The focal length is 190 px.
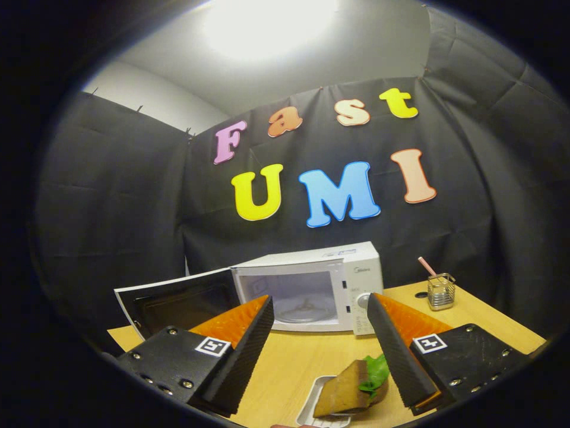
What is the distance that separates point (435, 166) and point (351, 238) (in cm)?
53.5

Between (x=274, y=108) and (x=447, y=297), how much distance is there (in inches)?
55.06

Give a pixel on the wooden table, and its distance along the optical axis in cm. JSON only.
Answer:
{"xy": [303, 356], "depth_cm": 32.6}

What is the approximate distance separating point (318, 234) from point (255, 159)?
603 millimetres

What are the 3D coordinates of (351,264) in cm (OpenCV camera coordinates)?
(12.9, 11.5, 35.9)

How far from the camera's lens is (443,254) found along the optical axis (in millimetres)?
584

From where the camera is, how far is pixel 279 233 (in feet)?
3.084

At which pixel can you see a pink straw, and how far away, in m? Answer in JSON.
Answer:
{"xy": [427, 266], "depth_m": 0.439}

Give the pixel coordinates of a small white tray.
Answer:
(309, 413)

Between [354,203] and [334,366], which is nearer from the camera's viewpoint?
[334,366]

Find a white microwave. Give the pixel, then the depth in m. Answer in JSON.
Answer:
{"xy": [338, 280], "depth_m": 0.384}

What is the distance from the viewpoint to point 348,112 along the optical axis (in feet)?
2.866

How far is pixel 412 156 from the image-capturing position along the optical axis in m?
0.702

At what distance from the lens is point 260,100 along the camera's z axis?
223.8 centimetres

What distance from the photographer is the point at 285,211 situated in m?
0.941

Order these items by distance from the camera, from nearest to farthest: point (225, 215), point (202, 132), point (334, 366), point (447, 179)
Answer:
point (334, 366), point (447, 179), point (225, 215), point (202, 132)

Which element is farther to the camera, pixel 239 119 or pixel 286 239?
pixel 239 119

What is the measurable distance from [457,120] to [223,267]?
1.548 metres

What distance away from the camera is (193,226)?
3.880 ft

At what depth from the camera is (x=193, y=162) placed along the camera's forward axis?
50.30 inches

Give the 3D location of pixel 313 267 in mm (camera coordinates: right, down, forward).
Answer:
(61, 136, 411)
